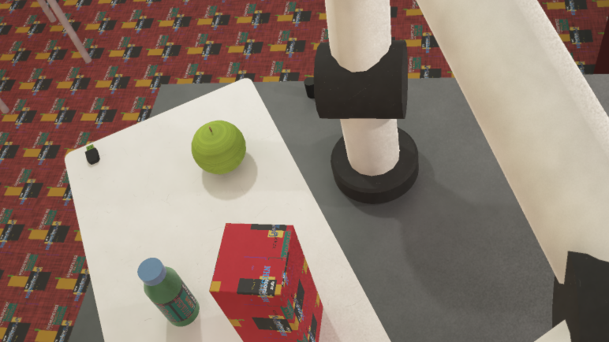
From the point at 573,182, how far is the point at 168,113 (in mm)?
784

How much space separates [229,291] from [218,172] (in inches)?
13.24

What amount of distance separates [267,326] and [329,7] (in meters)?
0.349

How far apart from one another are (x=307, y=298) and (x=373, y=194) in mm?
204

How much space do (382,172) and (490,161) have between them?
0.156 metres

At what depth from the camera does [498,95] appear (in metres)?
0.397

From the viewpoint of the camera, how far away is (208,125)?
35.78 inches

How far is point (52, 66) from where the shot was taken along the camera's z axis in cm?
265.0

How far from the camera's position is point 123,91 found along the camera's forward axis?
97.65 inches

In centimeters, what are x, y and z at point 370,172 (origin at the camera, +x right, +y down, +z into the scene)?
(8.8, 0.2, 84.8)

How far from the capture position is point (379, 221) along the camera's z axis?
85.1cm

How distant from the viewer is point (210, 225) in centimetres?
89.3

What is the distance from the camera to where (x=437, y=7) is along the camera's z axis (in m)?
0.437

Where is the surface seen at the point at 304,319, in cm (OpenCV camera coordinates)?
(0.0, 16.2, 68.8)

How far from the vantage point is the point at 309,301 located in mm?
710

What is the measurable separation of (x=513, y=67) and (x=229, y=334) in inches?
20.82

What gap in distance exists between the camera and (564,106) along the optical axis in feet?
1.234

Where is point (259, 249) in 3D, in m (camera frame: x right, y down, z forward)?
(-0.044, 0.077, 0.621)
